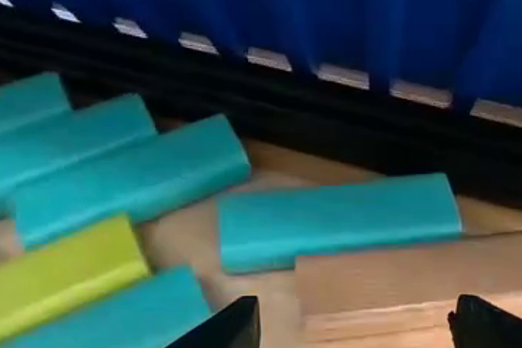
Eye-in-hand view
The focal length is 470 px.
<question>If I exchange the positions of the teal block at pixel (337,221) and the lime block at pixel (6,303), which way does the teal block at pixel (337,221) travel in this photo, right or left?</question>
<answer>left</answer>
<question>In pixel coordinates where y counts downward from the top row, which of the tan block at pixel (424,292) or the teal block at pixel (337,221) has the larger y value?</question>
<answer>the tan block</answer>
<question>With y growing downward, would a filter keeping objects whose y is smaller than the y of the teal block at pixel (337,221) keep the lime block at pixel (6,303)?</question>
<answer>no</answer>
<question>Suppose I mirror this picture across its vertical axis. Would the tan block at pixel (424,292) then appear on the right or left?</question>
<answer>left</answer>
<question>Which horizontal direction in the image must a gripper holding the lime block at pixel (6,303) go to deliver it to the tan block at pixel (424,292), right or left?</question>
<answer>right</answer>
